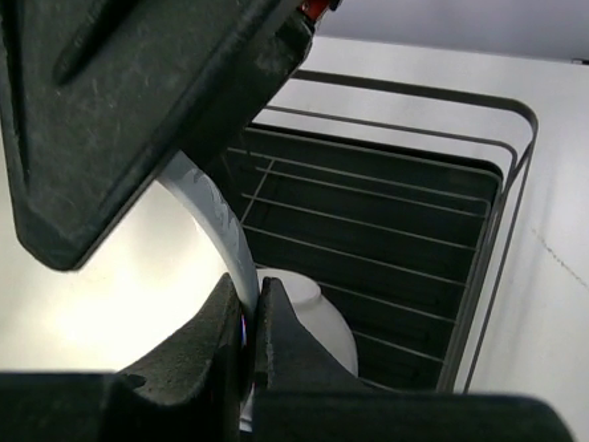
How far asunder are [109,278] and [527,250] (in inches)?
15.14

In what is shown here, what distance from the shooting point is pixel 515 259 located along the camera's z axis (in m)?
0.445

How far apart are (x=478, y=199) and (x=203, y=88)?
369 mm

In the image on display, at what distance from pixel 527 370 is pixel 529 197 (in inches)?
6.37

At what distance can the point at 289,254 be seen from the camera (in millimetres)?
427

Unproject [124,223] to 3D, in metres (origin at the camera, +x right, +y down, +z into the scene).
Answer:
(-0.052, 0.001, 0.155)

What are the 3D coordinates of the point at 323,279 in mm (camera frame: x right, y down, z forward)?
(22, 46, 412)

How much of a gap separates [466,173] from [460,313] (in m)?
0.131

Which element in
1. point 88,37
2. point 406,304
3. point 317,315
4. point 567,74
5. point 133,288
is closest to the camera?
point 88,37

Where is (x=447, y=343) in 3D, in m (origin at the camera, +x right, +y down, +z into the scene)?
(0.109, 0.087, 0.371)

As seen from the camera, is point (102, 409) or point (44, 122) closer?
point (102, 409)

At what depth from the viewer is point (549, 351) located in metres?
0.400

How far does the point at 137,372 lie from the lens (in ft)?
0.256

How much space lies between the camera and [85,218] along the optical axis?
0.093 meters

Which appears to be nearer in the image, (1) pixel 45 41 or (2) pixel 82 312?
(1) pixel 45 41

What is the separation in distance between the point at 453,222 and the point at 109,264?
0.315 metres

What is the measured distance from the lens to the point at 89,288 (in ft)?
0.536

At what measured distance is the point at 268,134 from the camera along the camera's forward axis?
506mm

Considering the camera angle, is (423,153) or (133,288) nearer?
(133,288)

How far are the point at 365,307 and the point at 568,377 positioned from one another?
0.158 metres

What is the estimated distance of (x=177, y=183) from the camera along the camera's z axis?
0.364ft

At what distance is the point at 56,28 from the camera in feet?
0.287

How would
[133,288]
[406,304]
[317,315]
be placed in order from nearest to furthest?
[133,288], [317,315], [406,304]
